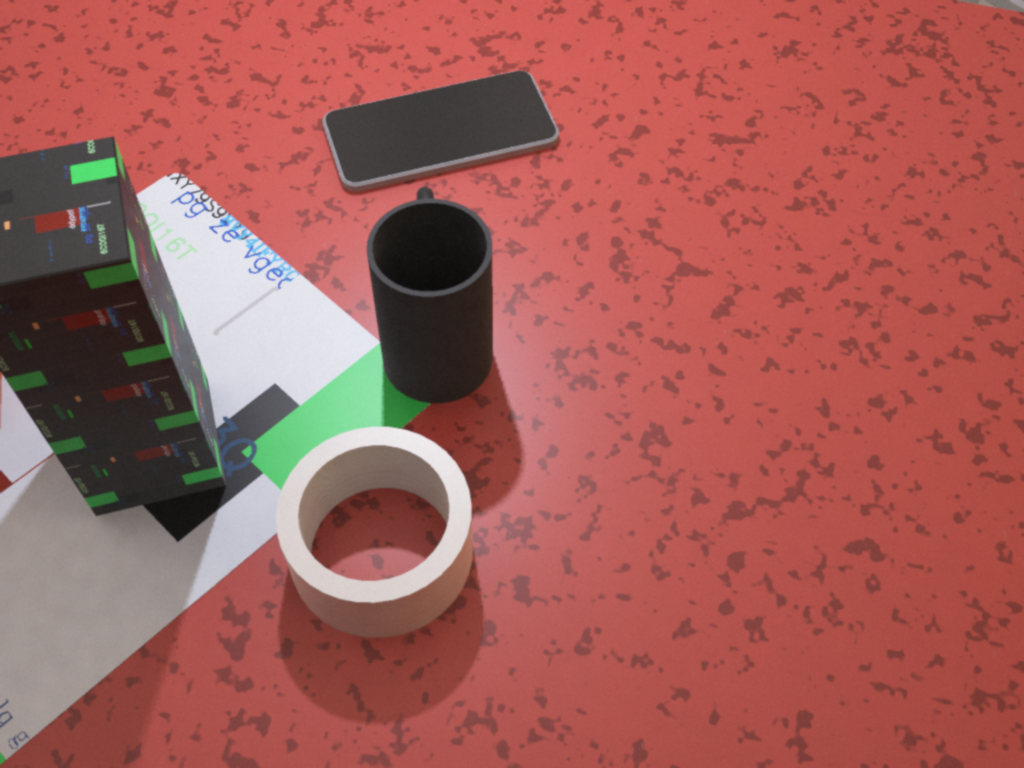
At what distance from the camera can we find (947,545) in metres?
0.622

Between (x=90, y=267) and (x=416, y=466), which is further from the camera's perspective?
(x=416, y=466)

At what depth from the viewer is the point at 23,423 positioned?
65.5 cm

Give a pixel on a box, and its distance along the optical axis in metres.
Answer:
(99, 331), 0.499 metres

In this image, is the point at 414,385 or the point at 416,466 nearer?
the point at 416,466

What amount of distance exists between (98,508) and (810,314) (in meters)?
0.431

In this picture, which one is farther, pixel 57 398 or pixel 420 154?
pixel 420 154

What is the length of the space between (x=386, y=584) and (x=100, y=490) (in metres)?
0.169

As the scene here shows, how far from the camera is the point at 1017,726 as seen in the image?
0.569 meters

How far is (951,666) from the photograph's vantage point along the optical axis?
586mm

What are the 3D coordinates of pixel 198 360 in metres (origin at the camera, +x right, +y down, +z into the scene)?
(-0.176, -0.013, 0.643)

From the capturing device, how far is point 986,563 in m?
0.617

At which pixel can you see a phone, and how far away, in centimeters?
(439, 130), 77.5 centimeters

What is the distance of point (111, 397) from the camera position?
0.540 metres

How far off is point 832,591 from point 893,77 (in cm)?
40.7

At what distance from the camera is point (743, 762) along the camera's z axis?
55.8 cm

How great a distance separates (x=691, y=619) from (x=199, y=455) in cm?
27.2

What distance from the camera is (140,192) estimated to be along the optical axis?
751mm

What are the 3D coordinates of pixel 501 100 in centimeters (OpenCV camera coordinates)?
(-0.7, -19.6, 79.1)
